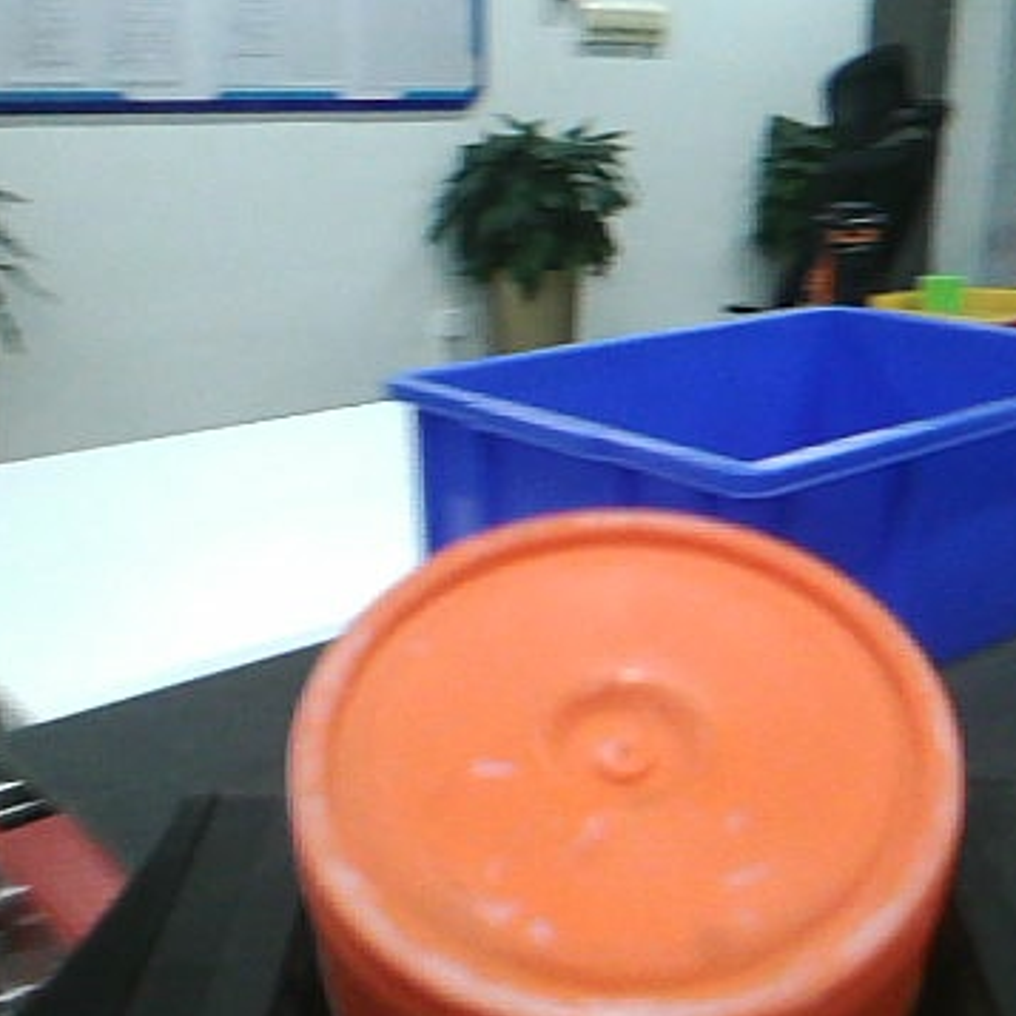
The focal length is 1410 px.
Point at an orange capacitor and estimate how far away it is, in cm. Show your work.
Pixel: (630, 832)
Endpoints: (297, 869), (954, 869)
Size in the image = 954 - 297 = 657 px
True size ~ 4.2 cm
Depth = focal length * true size / size in the image = 1410 * 4.2 / 657 = 9.0 cm
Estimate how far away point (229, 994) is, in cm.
8.7
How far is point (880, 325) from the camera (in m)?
1.17
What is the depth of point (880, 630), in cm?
10.7
